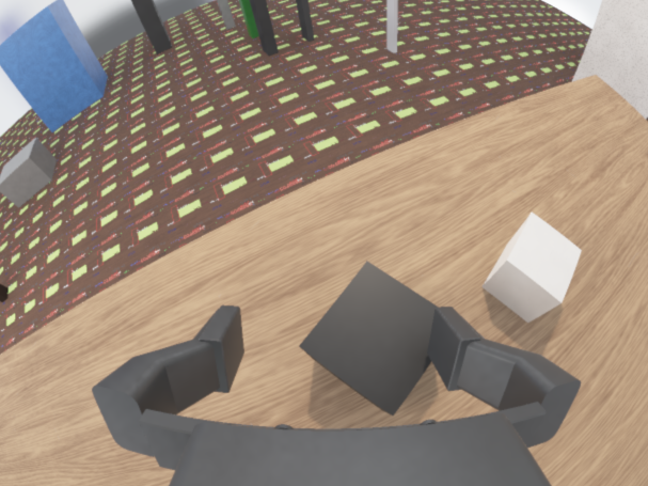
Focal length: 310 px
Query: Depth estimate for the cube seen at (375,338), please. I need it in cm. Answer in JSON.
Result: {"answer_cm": 15.6}
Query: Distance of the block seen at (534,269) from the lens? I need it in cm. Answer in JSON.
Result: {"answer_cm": 17.4}
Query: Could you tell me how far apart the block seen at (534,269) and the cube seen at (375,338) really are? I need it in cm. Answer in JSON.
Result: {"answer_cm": 11.8}
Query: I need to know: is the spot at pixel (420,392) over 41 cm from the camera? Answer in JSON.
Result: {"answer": false}
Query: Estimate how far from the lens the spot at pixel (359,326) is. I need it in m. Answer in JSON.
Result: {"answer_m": 0.160}
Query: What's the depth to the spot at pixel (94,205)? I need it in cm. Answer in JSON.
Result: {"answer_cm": 142.9}
